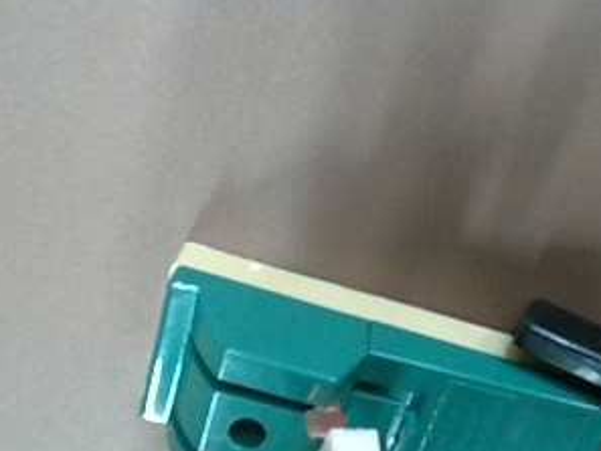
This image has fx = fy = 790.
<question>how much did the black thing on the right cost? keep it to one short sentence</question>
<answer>i can't tell its price from a photo.</answer>
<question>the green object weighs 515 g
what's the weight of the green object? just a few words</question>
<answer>515 g</answer>
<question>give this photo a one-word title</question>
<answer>green</answer>
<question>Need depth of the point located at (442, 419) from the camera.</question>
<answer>19.1 cm</answer>
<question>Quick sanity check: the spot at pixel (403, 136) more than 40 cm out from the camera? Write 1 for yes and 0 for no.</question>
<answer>0</answer>
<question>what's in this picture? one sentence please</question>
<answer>a green plastic-looking object with a cream-coloured edge sits on a plain brownish-grey surface, with a shiny black piece at the right.</answer>
